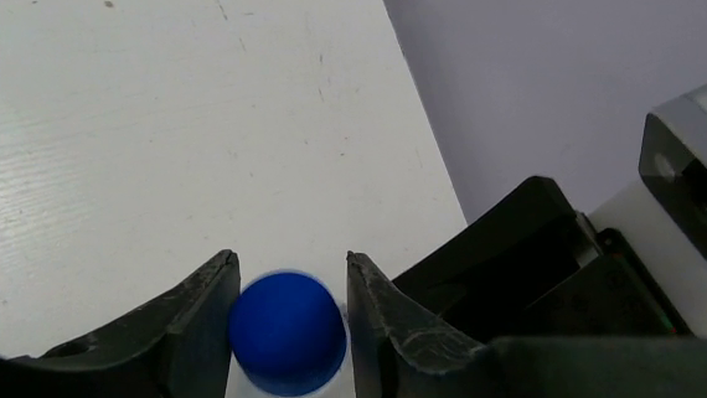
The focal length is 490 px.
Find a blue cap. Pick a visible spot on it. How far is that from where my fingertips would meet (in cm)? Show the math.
Where the fingertips would meet: pixel (291, 262), depth ≈ 14.9 cm
Blue cap: pixel (287, 332), depth ≈ 12.0 cm
Ahead = object depth - fingertip depth = 12.0 - 14.9 = -2.9 cm
Right of the fingertips ≈ 0.0 cm
Down from the fingertips ≈ 1.4 cm
Total distance = sqrt(ahead^2 + right^2 + down^2) = sqrt((-2.9)^2 + 0.0^2 + 1.4^2) = 3.2 cm
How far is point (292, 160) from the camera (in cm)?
48.2
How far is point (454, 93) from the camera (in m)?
0.690
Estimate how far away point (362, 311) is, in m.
0.101
